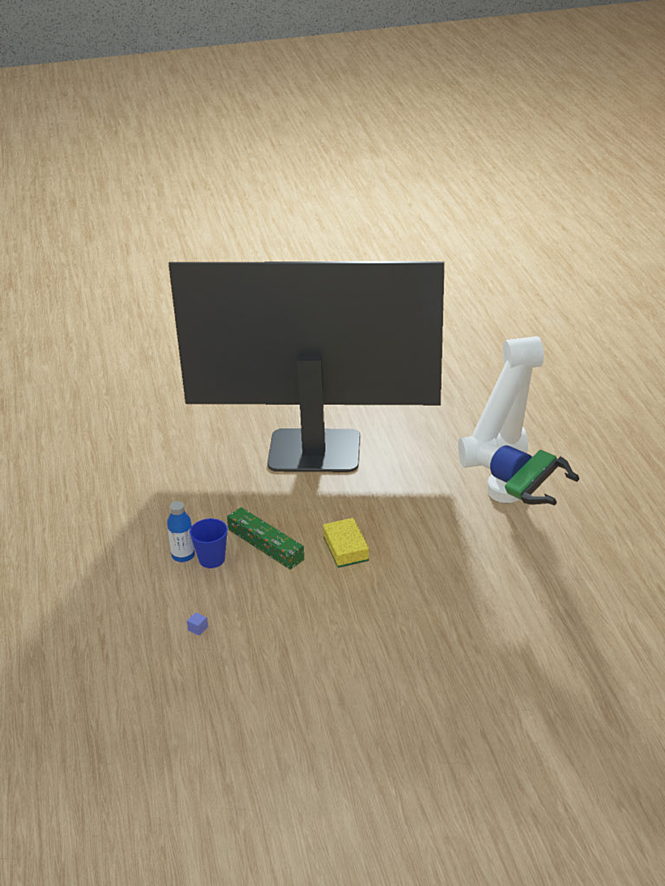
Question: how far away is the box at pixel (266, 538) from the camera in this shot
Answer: about 8.7 ft

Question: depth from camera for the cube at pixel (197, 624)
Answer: about 8.1 ft

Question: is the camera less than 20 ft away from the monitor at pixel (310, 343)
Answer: yep

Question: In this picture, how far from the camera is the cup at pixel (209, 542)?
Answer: about 8.5 ft

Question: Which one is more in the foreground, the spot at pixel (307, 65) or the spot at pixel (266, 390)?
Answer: the spot at pixel (266, 390)

